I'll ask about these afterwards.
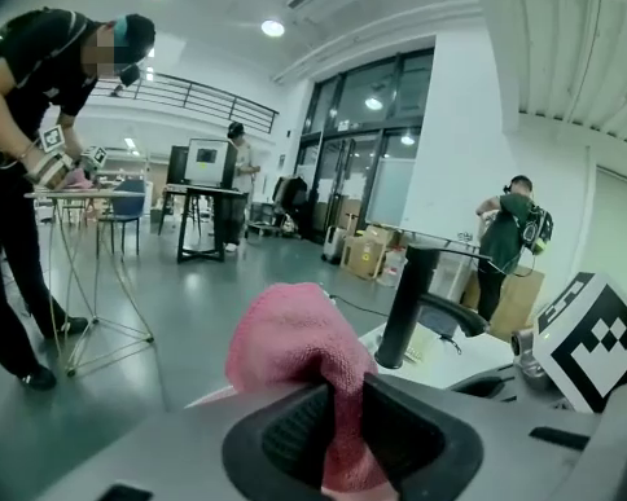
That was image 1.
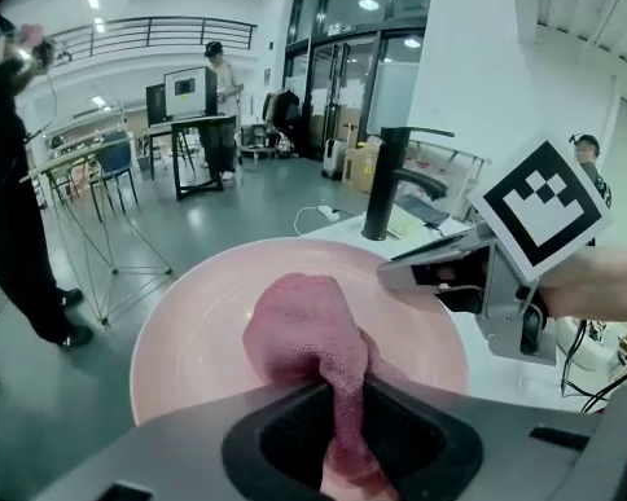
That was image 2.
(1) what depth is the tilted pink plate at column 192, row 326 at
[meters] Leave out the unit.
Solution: 0.17
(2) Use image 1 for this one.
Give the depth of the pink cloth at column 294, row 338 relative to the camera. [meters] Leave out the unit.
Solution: 0.10
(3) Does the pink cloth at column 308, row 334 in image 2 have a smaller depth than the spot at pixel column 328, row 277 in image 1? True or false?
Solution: true
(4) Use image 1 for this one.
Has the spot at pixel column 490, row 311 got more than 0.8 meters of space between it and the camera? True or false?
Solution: true
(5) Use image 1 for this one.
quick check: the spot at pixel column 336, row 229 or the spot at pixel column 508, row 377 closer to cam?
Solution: spot at pixel column 508, row 377
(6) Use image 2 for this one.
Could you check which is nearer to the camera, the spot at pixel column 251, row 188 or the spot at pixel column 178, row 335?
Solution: spot at pixel column 178, row 335
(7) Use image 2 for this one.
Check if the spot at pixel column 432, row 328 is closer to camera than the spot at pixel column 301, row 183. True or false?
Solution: true
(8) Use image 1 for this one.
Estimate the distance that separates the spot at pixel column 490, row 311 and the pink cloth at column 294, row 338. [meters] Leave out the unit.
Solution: 2.37
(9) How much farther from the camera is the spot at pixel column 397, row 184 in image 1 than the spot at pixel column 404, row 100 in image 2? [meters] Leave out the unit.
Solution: 0.70
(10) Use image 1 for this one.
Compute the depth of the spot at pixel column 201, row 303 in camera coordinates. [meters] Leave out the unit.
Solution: 1.23
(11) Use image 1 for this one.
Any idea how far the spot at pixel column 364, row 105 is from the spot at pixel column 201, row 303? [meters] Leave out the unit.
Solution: 4.60
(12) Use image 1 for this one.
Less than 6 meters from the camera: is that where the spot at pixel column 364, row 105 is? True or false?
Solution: true
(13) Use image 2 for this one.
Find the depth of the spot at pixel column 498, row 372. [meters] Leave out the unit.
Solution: 0.15
